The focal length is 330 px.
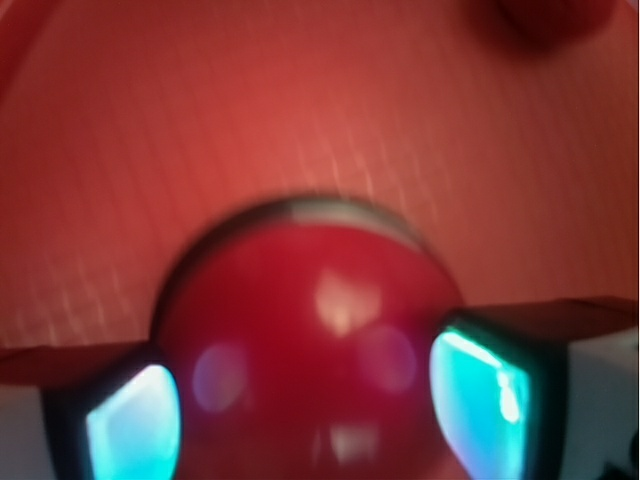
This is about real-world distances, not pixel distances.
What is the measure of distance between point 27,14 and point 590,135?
189 mm

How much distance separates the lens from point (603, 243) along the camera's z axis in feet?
0.357

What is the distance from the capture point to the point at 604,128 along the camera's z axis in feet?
0.356

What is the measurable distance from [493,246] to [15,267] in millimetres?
147

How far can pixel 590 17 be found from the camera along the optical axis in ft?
0.285

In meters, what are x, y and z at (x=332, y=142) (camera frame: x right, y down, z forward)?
(0.009, -0.031, 0.099)

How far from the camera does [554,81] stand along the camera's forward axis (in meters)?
0.106

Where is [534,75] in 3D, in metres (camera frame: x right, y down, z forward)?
(0.079, -0.058, 0.105)

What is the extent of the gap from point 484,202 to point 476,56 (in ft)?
0.159

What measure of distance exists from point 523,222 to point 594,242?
31 millimetres

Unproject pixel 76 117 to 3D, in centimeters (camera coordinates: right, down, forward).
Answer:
(-6.7, -3.7, 9.2)

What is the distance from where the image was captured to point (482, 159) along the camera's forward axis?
104mm

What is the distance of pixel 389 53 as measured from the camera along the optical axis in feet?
0.329

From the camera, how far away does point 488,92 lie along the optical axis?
104 millimetres

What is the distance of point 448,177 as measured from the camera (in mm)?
103

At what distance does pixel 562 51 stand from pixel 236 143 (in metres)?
0.120

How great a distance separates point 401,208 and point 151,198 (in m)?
0.074

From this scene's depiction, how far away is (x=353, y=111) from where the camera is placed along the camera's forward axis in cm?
10.0
